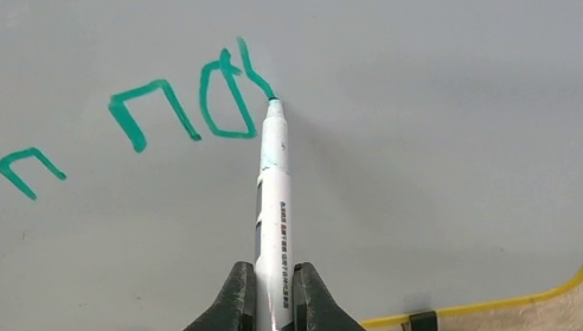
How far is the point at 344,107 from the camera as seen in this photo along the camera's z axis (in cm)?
16.7

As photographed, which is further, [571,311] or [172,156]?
[571,311]

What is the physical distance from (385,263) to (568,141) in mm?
83

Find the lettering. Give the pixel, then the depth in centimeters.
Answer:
[183, 113], 16.6 centimeters

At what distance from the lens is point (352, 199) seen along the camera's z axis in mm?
192

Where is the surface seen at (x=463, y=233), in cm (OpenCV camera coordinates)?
(6.9, 2.7, 20.5)

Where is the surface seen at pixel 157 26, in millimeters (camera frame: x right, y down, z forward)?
(-38, -39, 149)

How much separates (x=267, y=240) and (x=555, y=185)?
0.390 feet

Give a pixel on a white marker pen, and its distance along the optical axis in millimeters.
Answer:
[273,193], 142 millimeters

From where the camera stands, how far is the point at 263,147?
0.503ft

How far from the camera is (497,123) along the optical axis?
172mm

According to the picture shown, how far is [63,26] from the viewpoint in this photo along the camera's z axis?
14.8cm

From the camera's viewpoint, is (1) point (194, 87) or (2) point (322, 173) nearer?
(1) point (194, 87)

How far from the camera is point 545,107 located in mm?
169

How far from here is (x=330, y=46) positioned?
0.154 metres

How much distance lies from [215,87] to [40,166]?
0.071 m

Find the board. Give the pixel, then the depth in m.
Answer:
(433, 141), 0.176 m

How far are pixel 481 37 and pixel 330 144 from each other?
5.6 centimetres

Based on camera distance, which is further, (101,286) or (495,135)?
(101,286)

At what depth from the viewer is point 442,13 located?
0.487 feet
